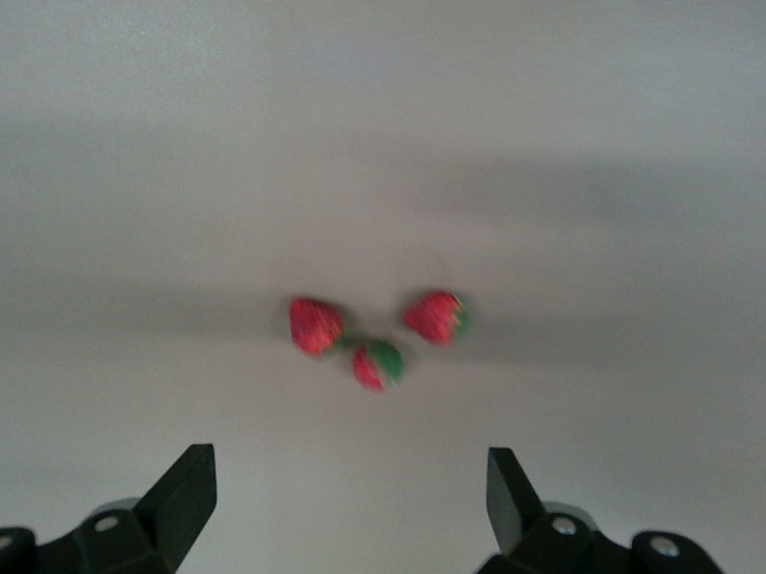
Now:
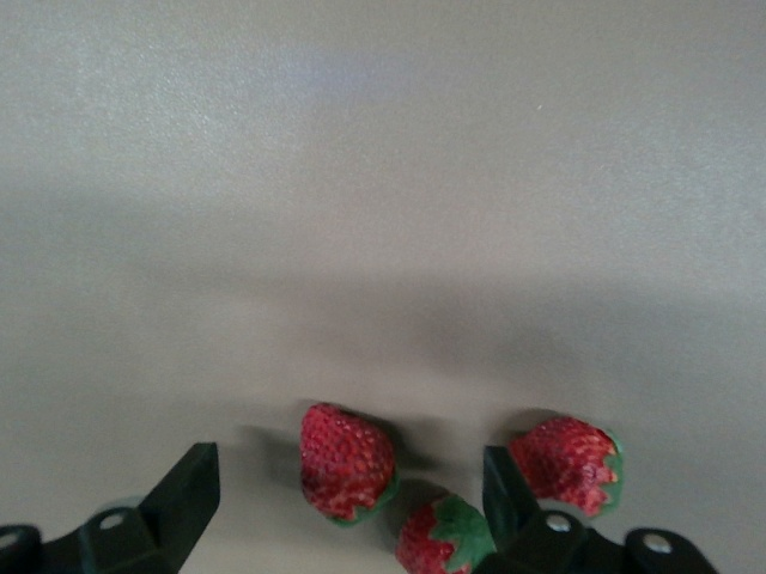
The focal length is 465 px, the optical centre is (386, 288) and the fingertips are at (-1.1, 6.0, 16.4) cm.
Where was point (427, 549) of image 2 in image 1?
[364, 368]
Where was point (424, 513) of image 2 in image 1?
[361, 351]
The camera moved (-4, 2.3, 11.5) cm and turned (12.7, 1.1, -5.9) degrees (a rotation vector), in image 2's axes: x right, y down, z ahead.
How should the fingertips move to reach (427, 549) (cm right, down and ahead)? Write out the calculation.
Same point in image 1: (364, 368)
Lens distortion: small
Corrected for the turn = (364, 368) rotated by (-12.7, -1.1, 5.9) degrees = (339, 477)
Shift in x = 339 - 427 = -88 px
Pixels from centre = 339 - 386 = -47 px
Depth = (focal length * move right - pixels from centre * move ahead) / shift = (465 * (-4) - (-47) * 11.5) / (-88) = (-1860 - (-540.5)) / (-88) = -1319.5 / (-88) = 15.0 cm
Right of the camera = (x - centre x) * depth / focal length = (427 - 386) * 15.0 / 465 = 1.3 cm
Down from the camera = (y - centre y) * depth / focal length = (549 - 288) * 15.0 / 465 = 8.4 cm
From the fingertips = (right, down, depth) - fingertips = (1.3, 8.4, 15.0) - (-1.1, 6.0, 16.4) = (2.4, 2.4, -1.4) cm
Between the fingers? no
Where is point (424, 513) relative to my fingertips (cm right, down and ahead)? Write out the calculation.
Same point in image 1: (361, 351)
Lens distortion: small
Corrected for the turn = (361, 351) rotated by (-12.7, -1.1, 5.9) degrees = (338, 457)
Shift in x = 338 - 424 = -86 px
Pixels from centre = 338 - 386 = -48 px
Depth = (focal length * move right - pixels from centre * move ahead) / shift = (465 * (-4) - (-48) * 11.5) / (-86) = (-1860 - (-552)) / (-86) = -1308 / (-86) = 15.2 cm
Right of the camera = (x - centre x) * depth / focal length = (424 - 386) * 15.2 / 465 = 1.2 cm
Down from the camera = (y - centre y) * depth / focal length = (513 - 288) * 15.2 / 465 = 7.4 cm
From the fingertips = (right, down, depth) - fingertips = (1.2, 7.4, 15.2) - (-1.1, 6.0, 16.4) = (2.3, 1.4, -1.2) cm
Between the fingers? maybe
